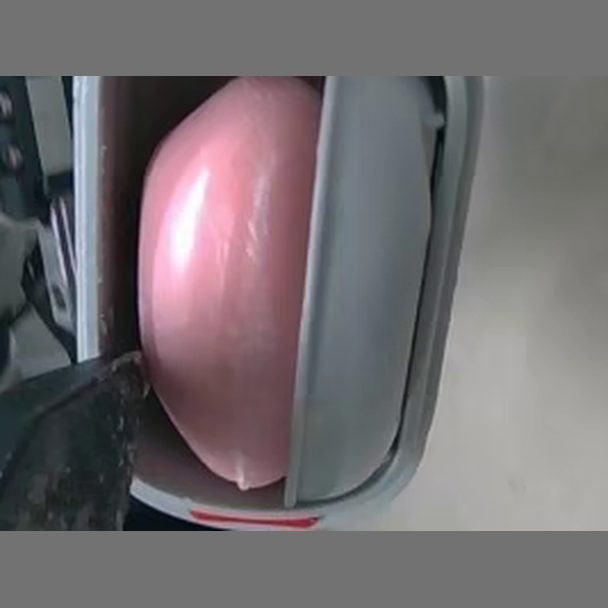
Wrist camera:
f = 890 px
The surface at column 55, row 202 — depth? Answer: The distance from the camera to the surface at column 55, row 202 is 18 cm.
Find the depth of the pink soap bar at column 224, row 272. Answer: The pink soap bar at column 224, row 272 has a depth from the camera of 9 cm.
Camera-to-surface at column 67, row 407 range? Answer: Seen from the camera, the surface at column 67, row 407 lies at a depth of 8 cm.
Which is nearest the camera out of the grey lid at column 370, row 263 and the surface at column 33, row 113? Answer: From the camera's viewpoint, the closer of the grey lid at column 370, row 263 and the surface at column 33, row 113 is the grey lid at column 370, row 263.
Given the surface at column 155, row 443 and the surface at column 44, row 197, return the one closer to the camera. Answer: In this photo, of the surface at column 155, row 443 and the surface at column 44, row 197, the one closer to the camera is the surface at column 155, row 443.
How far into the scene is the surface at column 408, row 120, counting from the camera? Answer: The surface at column 408, row 120 lies at roughly 9 cm from the camera.
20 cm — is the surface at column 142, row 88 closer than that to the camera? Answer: Yes.
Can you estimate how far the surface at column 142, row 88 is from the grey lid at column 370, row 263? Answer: The real-world distance between the grey lid at column 370, row 263 and the surface at column 142, row 88 is approximately 3 cm.
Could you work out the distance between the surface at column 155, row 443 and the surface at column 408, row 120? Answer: Straight-line distance, the surface at column 155, row 443 to the surface at column 408, row 120: 5 cm.
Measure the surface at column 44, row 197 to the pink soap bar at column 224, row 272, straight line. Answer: As the crow flies, the surface at column 44, row 197 to the pink soap bar at column 224, row 272 is 10 cm.
